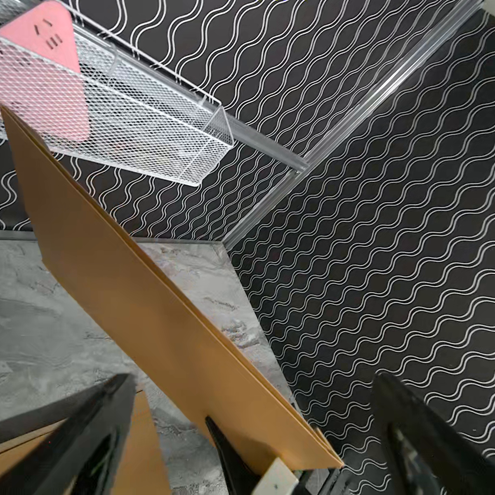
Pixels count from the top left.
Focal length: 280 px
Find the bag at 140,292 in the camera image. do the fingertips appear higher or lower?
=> The fingertips are lower in the camera image.
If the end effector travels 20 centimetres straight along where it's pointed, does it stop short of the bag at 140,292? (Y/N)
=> N
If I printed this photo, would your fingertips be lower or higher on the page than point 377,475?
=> In the photo, the fingertips appear higher than point 377,475.
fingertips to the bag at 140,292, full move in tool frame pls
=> Move the gripper 82 millimetres to the left, 36 millimetres down and 96 millimetres forward.
